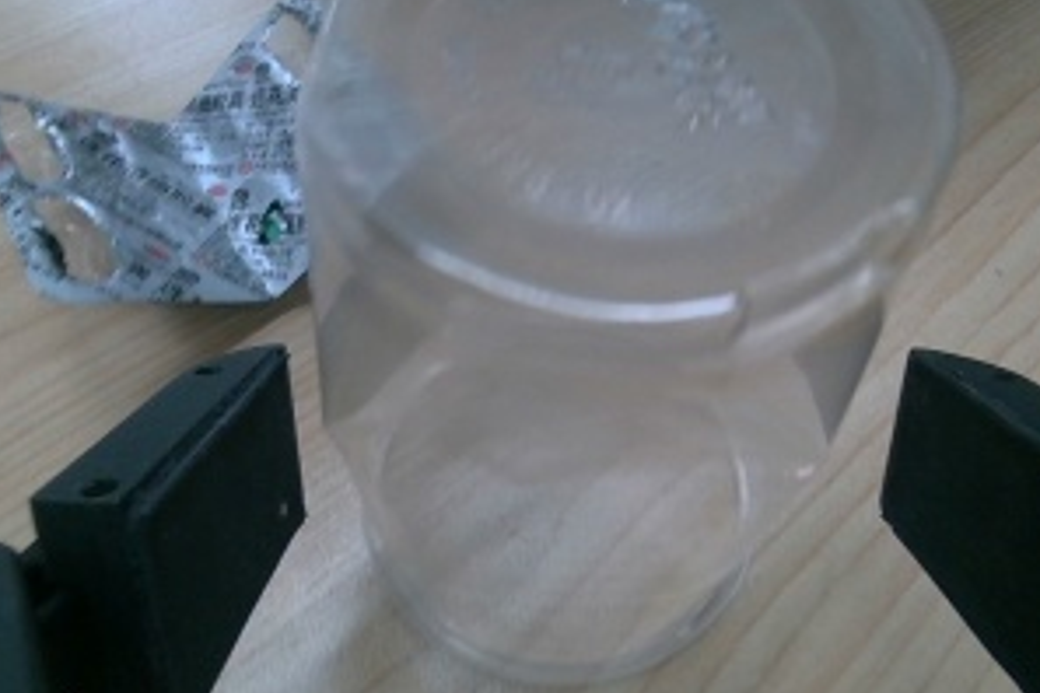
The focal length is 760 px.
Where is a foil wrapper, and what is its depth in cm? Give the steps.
Pixel: (152, 208)
Edge pixels: (7, 229), (292, 142)
Apparent size = √((292 - 7)² + (229 - 142)²) = 298 px
True size ≈ 5.4 cm
Depth = focal length · true size / apparent size = 760 · 5.4 / 298 = 13.8 cm
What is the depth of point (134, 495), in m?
0.066
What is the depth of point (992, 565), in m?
0.084
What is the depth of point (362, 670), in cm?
12.3
